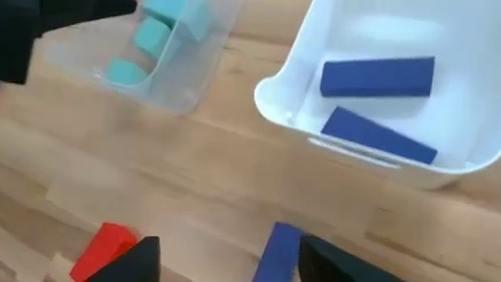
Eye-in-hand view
left/right shift for the loose purple block - 4 cm to the right
gripper-frame up/down to the loose purple block - 10 cm down
fingers to the loose purple block forward along the gripper's pointing direction - 14 cm
